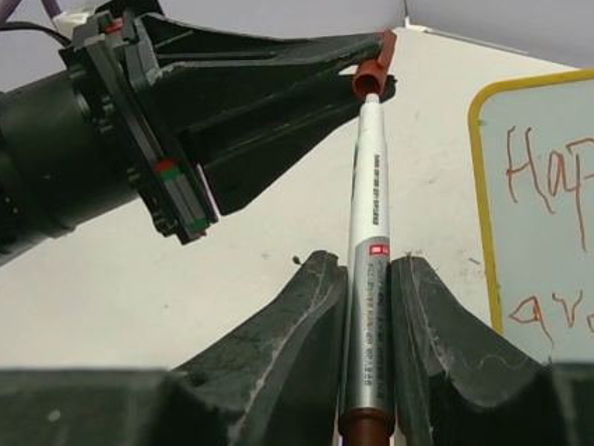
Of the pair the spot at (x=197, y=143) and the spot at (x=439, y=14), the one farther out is the spot at (x=439, y=14).
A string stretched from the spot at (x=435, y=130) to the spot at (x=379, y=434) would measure 61 cm.
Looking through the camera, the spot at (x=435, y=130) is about 68 cm away.
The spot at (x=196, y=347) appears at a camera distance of 51 cm.
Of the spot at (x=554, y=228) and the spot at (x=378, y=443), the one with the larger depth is the spot at (x=554, y=228).
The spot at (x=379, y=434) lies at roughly 10 cm from the camera.
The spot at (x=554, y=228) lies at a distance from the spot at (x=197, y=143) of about 23 cm.
